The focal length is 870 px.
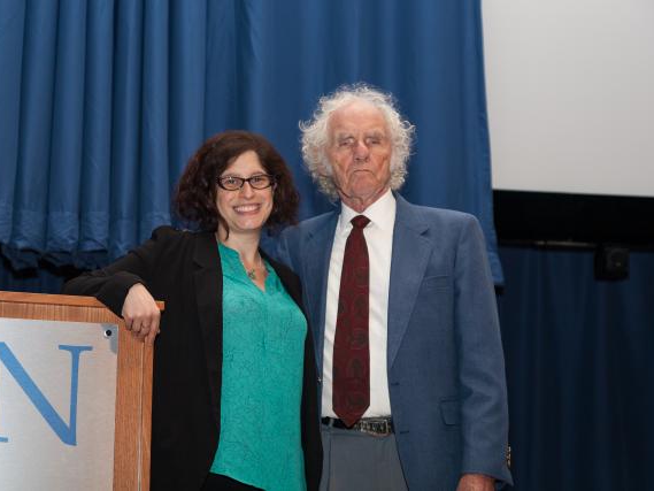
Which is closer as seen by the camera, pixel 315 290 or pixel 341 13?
pixel 315 290

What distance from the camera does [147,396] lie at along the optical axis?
62.7 inches

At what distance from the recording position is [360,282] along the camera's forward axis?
2.11 metres

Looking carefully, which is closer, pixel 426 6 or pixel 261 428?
pixel 261 428

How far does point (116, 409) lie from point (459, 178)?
71.2 inches

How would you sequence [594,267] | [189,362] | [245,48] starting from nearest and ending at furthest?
[189,362]
[245,48]
[594,267]

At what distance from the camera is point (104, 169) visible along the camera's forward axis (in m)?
2.72

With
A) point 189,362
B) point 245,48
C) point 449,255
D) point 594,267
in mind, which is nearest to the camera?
point 189,362

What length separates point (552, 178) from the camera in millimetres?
3230

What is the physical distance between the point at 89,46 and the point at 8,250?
2.29ft

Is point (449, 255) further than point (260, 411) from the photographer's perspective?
Yes

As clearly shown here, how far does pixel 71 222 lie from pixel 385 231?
103 centimetres

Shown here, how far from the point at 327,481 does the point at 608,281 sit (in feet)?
6.92

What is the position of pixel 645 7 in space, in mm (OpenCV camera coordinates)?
(1226, -916, 3354)

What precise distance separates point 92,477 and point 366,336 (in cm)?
75

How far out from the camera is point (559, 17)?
3287 mm

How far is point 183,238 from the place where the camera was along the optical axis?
1.92 m

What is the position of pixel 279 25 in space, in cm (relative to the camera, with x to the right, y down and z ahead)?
(-17, -78, 306)

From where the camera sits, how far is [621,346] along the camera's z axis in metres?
3.72

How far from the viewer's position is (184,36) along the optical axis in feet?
9.33

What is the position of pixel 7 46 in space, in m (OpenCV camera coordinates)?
(-0.98, -0.61, 2.65)

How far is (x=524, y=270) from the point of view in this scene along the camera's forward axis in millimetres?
3640

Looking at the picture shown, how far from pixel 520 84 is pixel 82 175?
5.35 ft
